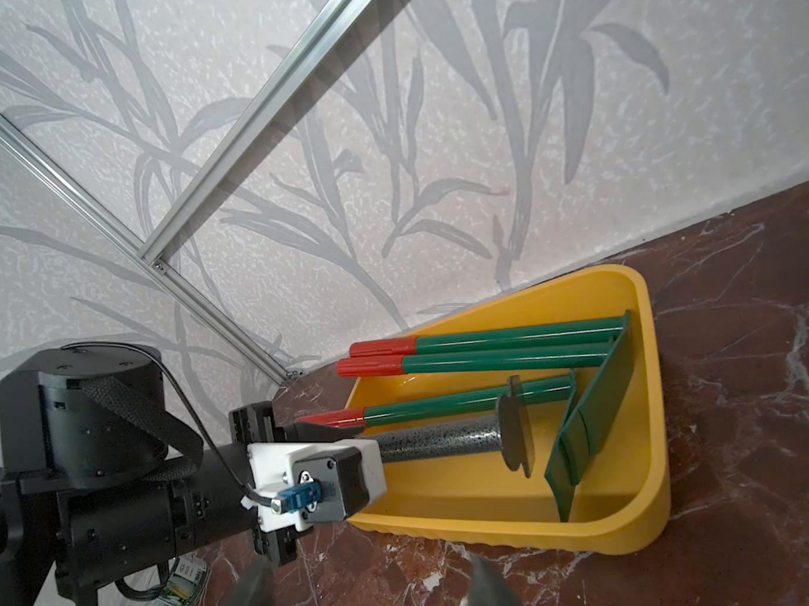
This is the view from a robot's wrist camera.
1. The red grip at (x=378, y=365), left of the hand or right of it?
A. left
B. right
B.
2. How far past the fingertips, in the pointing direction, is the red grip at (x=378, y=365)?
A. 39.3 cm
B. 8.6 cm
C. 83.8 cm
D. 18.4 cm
A.
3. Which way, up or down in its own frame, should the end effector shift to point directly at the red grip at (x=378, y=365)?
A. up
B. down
B.
